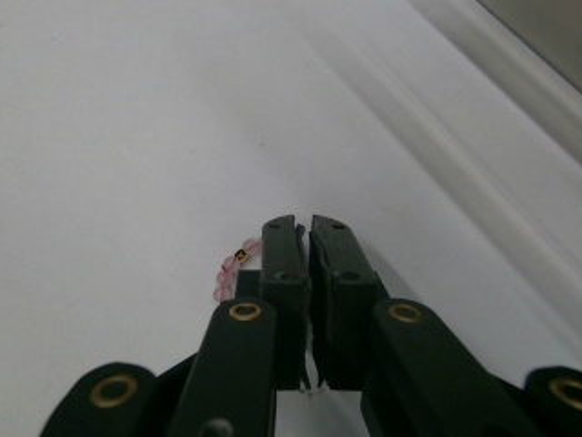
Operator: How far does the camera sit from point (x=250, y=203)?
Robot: 118mm
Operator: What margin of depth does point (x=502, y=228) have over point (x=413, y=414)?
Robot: 64mm
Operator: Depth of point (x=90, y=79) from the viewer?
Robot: 132mm
